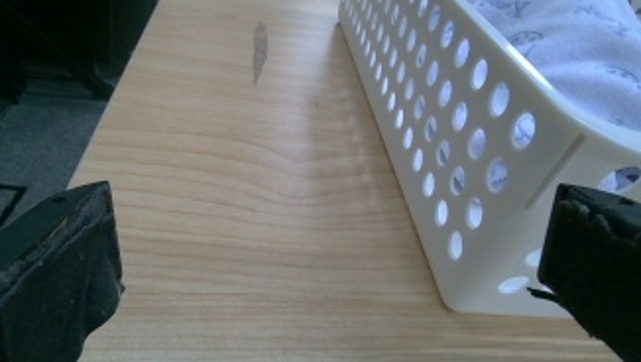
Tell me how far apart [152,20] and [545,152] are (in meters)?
0.259

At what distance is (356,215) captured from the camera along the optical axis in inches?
7.04

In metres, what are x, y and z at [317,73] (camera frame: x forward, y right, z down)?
(0.268, -0.002, -0.067)

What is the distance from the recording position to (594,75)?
0.649 ft

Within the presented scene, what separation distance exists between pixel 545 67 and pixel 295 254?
154 millimetres

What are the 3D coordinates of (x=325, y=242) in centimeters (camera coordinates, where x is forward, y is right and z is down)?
(16.4, 0.2, 2.4)

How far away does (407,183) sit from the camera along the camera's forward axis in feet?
0.617

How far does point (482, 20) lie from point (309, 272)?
99 mm

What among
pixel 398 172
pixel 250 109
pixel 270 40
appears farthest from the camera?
pixel 270 40

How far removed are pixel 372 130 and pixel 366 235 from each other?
0.254 ft

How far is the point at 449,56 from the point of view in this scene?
0.517 ft

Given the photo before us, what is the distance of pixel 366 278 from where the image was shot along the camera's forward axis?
0.155 m

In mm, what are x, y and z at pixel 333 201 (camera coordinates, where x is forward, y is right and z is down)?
(182, 5, 9)

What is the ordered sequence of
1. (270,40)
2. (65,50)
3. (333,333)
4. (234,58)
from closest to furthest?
1. (333,333)
2. (234,58)
3. (270,40)
4. (65,50)

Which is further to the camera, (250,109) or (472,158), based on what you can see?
(250,109)

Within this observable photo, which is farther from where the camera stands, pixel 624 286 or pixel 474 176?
pixel 474 176

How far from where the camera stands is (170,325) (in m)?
0.124

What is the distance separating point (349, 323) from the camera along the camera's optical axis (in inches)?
5.49

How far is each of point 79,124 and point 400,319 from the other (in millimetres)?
1267

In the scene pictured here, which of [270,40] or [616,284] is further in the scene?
[270,40]

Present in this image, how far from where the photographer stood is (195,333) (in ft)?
0.407

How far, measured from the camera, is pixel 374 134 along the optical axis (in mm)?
229

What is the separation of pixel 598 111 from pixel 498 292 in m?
0.103
